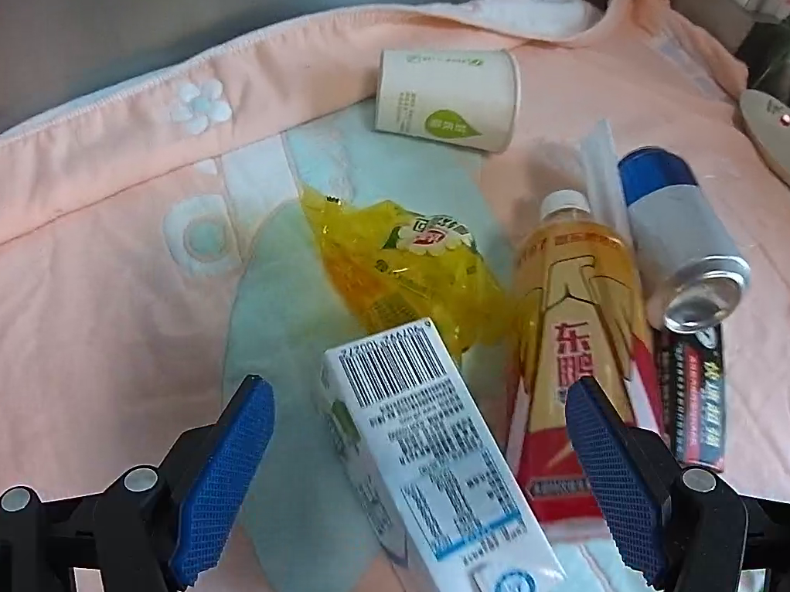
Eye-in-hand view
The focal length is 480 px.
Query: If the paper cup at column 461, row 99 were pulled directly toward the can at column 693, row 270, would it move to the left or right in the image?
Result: right
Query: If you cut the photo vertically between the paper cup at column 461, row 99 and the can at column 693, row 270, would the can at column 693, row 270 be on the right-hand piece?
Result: yes
